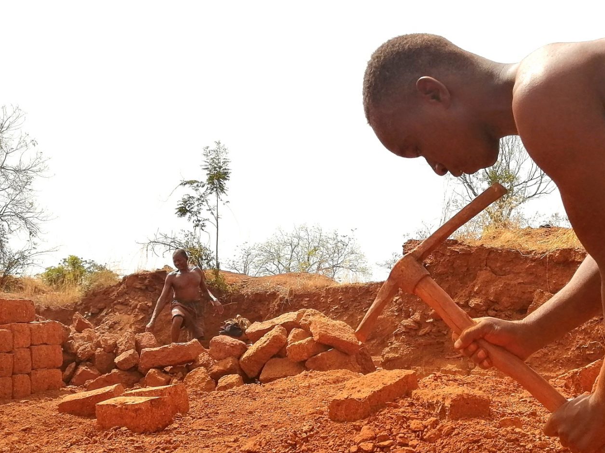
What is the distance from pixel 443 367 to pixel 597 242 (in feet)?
20.8

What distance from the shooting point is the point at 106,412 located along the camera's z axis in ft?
15.6

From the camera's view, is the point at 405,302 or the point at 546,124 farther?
the point at 405,302

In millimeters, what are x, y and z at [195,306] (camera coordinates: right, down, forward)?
(-1703, 1294, 12076)

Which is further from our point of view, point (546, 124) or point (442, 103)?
point (442, 103)

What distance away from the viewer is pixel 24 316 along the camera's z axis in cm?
797

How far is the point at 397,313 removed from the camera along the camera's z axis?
338 inches

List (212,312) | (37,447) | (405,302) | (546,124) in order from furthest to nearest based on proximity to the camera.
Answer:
1. (212,312)
2. (405,302)
3. (37,447)
4. (546,124)

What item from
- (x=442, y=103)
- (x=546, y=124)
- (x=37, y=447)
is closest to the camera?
(x=546, y=124)

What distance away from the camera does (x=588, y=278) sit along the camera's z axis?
1995 mm

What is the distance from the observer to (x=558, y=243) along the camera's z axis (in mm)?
8070

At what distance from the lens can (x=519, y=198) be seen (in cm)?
1134

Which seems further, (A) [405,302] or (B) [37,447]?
(A) [405,302]

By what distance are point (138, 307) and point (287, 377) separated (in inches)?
281

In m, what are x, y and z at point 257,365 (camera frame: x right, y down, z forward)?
(-0.45, 1.40, 7.46)

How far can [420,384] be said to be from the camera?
4.82 metres

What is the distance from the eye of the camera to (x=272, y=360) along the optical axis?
735 centimetres

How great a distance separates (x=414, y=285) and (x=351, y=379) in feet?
9.20

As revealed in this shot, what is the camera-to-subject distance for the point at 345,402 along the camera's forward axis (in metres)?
3.97

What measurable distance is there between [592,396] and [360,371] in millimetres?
5541

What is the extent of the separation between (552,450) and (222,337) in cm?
549

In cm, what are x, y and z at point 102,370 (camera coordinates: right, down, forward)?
(-244, 178, 928)

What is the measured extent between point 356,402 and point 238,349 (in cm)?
416
